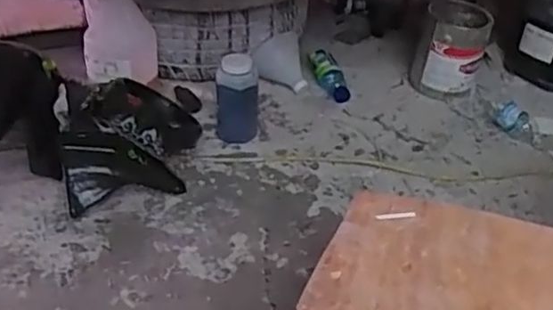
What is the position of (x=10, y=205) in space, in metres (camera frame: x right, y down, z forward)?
(-0.504, 0.095, 1.222)

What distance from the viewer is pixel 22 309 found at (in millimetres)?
1048

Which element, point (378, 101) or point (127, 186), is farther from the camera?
point (378, 101)

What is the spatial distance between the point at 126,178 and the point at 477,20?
978 mm

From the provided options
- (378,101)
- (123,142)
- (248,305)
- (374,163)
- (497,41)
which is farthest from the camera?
(497,41)

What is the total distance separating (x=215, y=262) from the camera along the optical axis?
3.814 feet

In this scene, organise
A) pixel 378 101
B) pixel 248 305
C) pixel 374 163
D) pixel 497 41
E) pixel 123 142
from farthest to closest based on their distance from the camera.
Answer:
pixel 497 41, pixel 378 101, pixel 374 163, pixel 123 142, pixel 248 305

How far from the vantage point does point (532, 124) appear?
1.53 meters

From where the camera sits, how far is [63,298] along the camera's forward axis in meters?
1.07

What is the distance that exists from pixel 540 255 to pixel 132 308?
0.64 meters

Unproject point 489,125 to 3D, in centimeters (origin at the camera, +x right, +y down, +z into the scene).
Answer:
(52.4, -7.3, 156.8)

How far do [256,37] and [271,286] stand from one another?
28.79 inches

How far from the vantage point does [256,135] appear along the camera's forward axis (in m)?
1.44

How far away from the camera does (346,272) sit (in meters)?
0.82

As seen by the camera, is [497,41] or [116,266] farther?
[497,41]

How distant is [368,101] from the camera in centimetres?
162.0

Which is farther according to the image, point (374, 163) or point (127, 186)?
point (374, 163)

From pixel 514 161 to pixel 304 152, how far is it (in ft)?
1.57

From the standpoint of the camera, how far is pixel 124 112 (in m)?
1.30

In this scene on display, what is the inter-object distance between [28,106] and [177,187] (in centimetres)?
32.0

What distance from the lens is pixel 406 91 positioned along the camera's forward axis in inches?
66.08

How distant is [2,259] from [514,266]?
32.99 inches

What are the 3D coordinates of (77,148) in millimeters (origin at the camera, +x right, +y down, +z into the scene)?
(-380, -13, 1226)
